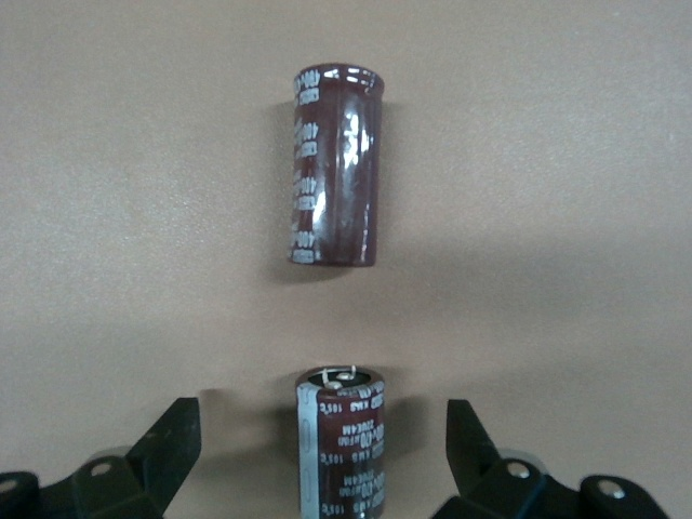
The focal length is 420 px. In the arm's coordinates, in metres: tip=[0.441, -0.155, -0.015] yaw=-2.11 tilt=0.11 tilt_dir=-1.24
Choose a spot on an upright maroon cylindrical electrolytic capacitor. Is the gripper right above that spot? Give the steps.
Upright maroon cylindrical electrolytic capacitor: pixel (341, 443)
Going straight down, the gripper lands at: (323, 422)
Offset right in the picture ≈ 0.006 m
Offset up in the picture ≈ 0.006 m (as if seen from straight overhead; perspective puts the point's pixel below the landing spot)
Picture right, in the arm's axes = (cos(yaw), sin(yaw)) = (cos(-2.11), sin(-2.11)) = (-0.513, -0.858)
Picture up, in the arm's axes = (-sin(yaw), cos(yaw)) = (0.858, -0.513)
Move = offset right · picture right + offset up · picture up = 0.006 · (-0.513, -0.858) + 0.006 · (0.858, -0.513) = (0.002, -0.008) m
Goal = tip + move = (0.441, -0.155) + (0.002, -0.008) = (0.443, -0.163) m
Distance to move = √(0.002² + (-0.008)²) = 0.008 m
Lined up (within 0.02 m)? 0.008 < 0.02, so yes
